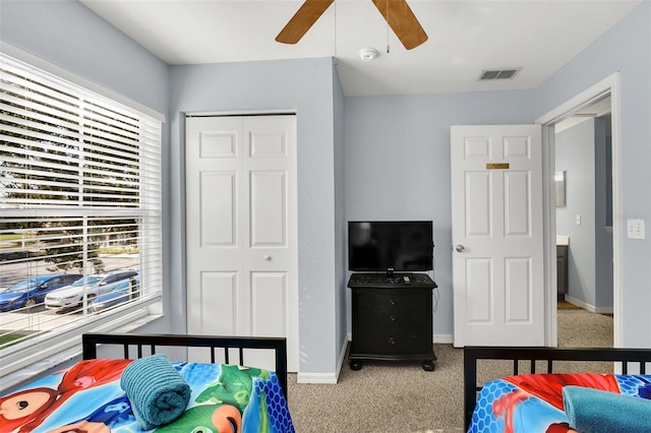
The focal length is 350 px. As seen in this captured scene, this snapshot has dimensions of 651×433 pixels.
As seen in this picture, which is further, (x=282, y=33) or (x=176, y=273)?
(x=176, y=273)

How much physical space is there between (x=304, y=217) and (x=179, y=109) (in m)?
1.36

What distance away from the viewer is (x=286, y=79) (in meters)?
2.75

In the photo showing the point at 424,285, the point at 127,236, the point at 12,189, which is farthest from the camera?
the point at 424,285

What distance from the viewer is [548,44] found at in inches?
99.4

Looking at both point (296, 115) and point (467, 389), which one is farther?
point (296, 115)

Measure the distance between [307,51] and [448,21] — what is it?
992 mm

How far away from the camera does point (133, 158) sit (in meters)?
2.54

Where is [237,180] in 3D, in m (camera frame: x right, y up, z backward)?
(-0.72, 0.30, -2.87)

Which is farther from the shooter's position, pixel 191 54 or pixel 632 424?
pixel 191 54

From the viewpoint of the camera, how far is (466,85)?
3.31m

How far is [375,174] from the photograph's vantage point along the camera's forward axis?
142 inches

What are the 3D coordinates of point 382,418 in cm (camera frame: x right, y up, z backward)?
(37, -129, -223)

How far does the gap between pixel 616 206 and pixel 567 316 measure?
271 centimetres

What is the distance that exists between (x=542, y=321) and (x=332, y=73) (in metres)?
2.92

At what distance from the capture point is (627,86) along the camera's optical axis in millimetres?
2162

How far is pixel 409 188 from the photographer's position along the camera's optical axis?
140 inches

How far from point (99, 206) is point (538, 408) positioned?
2.49 metres

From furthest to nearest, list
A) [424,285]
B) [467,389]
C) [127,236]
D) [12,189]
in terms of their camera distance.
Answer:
1. [424,285]
2. [127,236]
3. [12,189]
4. [467,389]

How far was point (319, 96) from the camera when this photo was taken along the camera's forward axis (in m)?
2.72

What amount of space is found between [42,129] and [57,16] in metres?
0.62

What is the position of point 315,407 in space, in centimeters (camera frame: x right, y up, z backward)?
(-7, -129, -238)

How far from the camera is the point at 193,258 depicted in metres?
2.90
